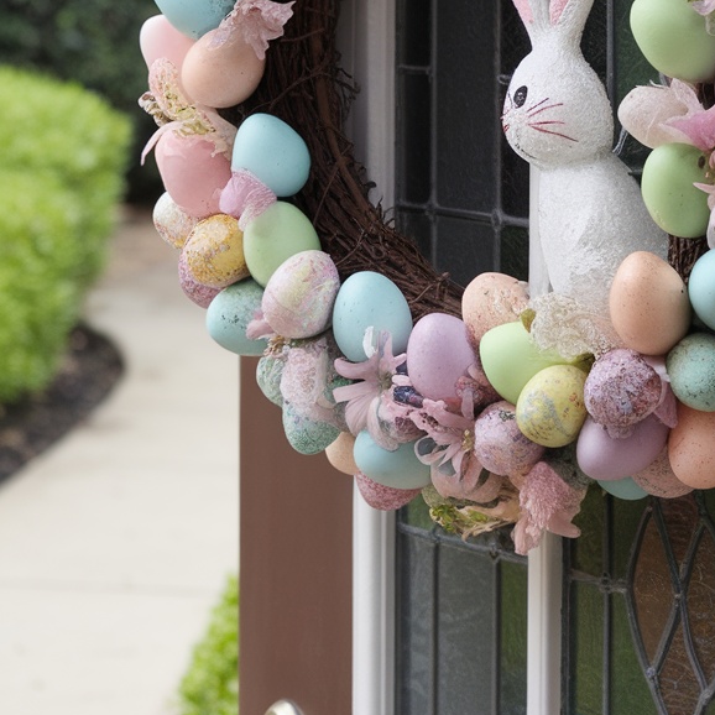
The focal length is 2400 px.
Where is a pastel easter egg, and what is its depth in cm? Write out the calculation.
Location: (648, 303)
Edge pixels: (640, 250), (657, 355)
Size in pixels = √((657 - 640)² + (355 - 250)²) = 106 px
True size ≈ 5.5 cm
Distance = focal length × true size / size in pixels = 2400 × 5.5 / 106 = 124.5 cm
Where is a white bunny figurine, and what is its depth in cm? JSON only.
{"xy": [568, 93], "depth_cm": 129.7}
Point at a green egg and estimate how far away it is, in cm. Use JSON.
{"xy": [677, 36], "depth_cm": 122.0}
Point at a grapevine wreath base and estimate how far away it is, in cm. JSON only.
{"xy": [700, 31], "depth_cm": 122.1}
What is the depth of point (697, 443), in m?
1.242
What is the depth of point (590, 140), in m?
1.300
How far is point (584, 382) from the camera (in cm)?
126.5
